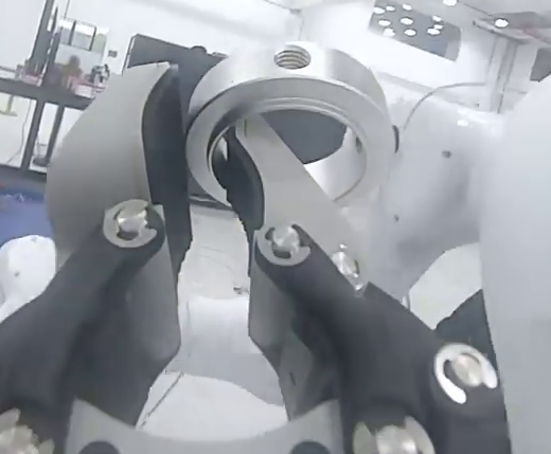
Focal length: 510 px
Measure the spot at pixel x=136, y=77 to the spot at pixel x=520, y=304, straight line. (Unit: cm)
The vector from the spot at pixel x=136, y=77 to the spot at pixel x=520, y=304 has a length of 25.1 centimetres.

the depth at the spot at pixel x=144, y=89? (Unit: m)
Looking through the camera, the spot at pixel x=144, y=89 is about 0.116 metres away.

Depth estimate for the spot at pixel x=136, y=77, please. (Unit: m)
The spot at pixel x=136, y=77 has a depth from the camera of 0.120 metres.

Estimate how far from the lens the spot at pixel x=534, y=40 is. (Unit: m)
Seen from the camera, the spot at pixel x=534, y=40 lies at a depth of 7.553 metres.

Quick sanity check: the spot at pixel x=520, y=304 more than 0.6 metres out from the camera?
No.

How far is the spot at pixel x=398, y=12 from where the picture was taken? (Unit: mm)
Relative to the camera, the spot at pixel x=398, y=12 sits at a depth of 7487 millimetres.

